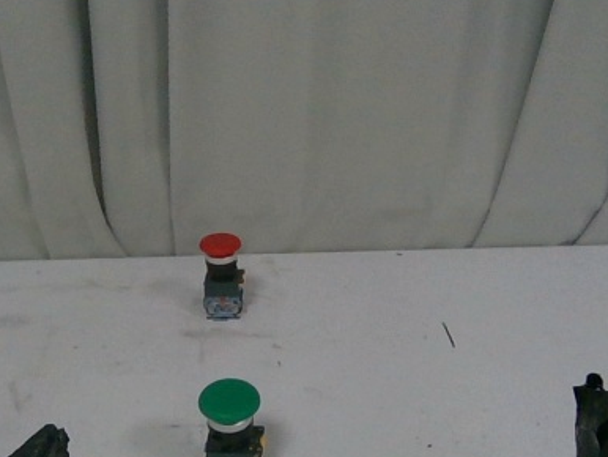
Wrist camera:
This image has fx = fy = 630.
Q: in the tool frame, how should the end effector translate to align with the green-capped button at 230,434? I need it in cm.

left by 1.8 centimetres / down by 20.4 centimetres

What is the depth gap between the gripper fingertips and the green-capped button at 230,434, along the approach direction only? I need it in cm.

21.5 centimetres

